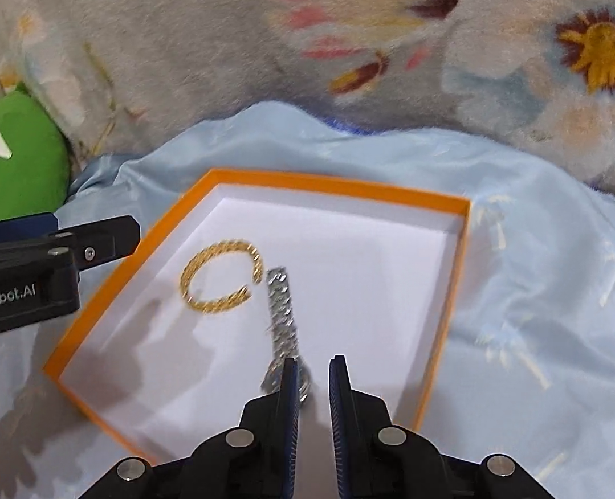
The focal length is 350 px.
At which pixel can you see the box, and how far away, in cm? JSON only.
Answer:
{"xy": [340, 185], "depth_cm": 24.0}

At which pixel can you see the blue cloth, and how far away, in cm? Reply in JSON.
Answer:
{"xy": [597, 327], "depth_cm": 14.9}

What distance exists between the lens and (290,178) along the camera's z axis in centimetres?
25.7

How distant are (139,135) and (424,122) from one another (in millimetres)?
319

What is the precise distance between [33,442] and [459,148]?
35.6cm

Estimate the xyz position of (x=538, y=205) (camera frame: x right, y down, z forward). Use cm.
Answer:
(15.4, -3.3, 19.9)

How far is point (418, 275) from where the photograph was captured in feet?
0.674

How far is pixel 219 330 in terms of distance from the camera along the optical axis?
0.668 ft

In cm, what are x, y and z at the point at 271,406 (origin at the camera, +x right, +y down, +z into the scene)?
(-1.0, 4.3, 9.0)

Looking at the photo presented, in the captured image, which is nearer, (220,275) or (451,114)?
(220,275)

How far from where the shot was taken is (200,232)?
0.894 ft

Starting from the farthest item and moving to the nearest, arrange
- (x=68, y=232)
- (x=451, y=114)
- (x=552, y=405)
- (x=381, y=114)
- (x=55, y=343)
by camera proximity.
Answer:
(x=381, y=114)
(x=451, y=114)
(x=55, y=343)
(x=552, y=405)
(x=68, y=232)

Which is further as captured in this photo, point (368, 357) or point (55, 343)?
point (55, 343)

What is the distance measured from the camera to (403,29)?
0.720 feet

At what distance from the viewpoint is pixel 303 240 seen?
0.801 feet

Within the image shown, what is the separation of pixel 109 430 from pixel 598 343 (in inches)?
10.68

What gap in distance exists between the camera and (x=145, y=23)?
0.266 metres

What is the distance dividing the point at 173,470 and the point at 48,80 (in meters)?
0.503

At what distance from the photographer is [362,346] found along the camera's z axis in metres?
0.180
